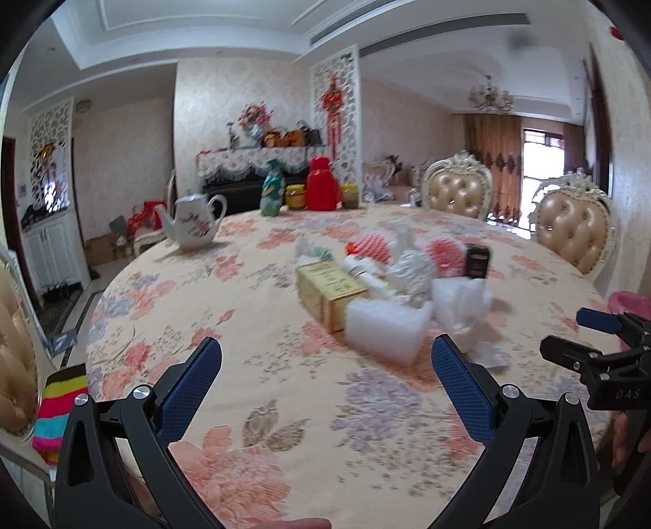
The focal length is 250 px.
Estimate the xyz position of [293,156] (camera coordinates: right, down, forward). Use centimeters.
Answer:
(-41.0, -130.4, 269.9)

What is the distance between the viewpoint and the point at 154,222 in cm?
229.2

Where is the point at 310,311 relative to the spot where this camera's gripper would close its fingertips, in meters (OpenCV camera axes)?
(-0.024, 0.023, 0.205)

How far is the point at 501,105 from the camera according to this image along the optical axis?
2.560m

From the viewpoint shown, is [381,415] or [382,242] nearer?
[381,415]

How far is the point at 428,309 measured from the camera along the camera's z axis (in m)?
0.251

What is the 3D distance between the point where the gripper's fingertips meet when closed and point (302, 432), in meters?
0.108

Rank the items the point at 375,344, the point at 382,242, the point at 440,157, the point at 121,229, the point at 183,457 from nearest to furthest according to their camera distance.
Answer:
the point at 183,457 → the point at 375,344 → the point at 382,242 → the point at 121,229 → the point at 440,157

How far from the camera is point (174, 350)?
25.4 centimetres

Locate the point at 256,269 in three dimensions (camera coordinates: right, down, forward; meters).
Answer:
(-0.143, 0.002, 0.487)

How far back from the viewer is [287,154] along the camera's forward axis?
265.6 centimetres

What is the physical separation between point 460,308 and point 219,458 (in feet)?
0.882

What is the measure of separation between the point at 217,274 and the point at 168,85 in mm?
3731

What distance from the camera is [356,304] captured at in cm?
26.2

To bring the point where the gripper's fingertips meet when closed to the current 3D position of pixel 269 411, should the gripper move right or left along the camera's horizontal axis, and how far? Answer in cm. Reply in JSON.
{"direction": "left", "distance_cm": 5.2}

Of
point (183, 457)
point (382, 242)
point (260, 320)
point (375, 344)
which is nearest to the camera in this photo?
point (183, 457)

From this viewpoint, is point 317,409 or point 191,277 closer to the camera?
point 317,409

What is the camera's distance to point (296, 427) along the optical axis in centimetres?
17.6

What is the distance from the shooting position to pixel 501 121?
12.578 ft

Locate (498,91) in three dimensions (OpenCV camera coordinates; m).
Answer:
(2.581, -2.686, 2.403)

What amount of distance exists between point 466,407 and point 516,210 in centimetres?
592.1

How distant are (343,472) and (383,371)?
117 millimetres

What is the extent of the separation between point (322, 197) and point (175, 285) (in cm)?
75.1

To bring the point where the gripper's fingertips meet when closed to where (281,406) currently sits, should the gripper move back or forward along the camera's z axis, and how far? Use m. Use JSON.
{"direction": "forward", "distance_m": 0.065}

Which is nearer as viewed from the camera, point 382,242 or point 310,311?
point 310,311

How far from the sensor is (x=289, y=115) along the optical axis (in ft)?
9.144

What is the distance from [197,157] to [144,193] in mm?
1477
